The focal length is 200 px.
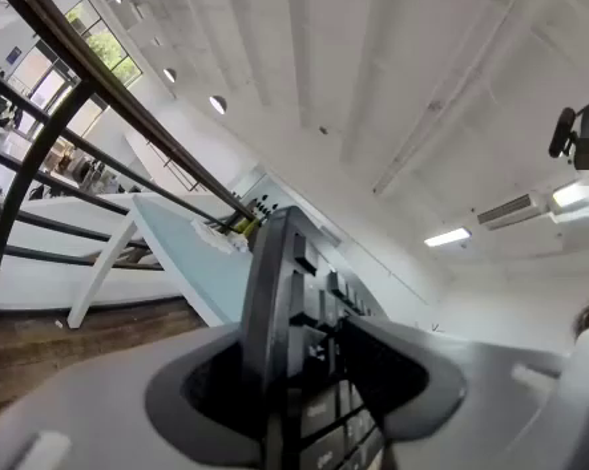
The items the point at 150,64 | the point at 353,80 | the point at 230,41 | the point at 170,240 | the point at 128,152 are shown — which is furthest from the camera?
the point at 128,152

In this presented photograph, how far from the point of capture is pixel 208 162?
5.230 meters

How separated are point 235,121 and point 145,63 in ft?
12.439

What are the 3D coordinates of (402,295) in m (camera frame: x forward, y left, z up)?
(4.039, -2.377, -1.377)

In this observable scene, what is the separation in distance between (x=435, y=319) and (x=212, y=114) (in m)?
8.037

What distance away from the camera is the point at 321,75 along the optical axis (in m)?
3.035

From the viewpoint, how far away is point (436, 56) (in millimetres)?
1430

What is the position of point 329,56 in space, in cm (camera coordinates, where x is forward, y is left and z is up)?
(256.0, -54.4, 295.2)

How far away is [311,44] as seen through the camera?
2557 mm

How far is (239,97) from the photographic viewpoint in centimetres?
509.6

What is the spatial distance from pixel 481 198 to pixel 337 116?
3.079 meters

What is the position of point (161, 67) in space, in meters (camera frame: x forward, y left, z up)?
(4.391, 4.236, 5.149)

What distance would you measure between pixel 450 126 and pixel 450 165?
0.683 meters

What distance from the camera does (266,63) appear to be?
11.557 feet

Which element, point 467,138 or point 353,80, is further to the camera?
point 353,80

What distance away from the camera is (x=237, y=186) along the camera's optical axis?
5.784 metres

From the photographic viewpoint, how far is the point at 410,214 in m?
4.061

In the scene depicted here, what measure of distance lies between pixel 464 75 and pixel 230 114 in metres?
5.844

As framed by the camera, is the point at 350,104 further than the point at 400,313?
No

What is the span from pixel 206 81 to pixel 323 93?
4265 mm

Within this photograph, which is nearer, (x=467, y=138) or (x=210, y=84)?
(x=467, y=138)

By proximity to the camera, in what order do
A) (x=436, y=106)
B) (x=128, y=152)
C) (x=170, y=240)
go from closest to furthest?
(x=170, y=240) < (x=436, y=106) < (x=128, y=152)

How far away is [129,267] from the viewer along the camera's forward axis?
40.59 inches
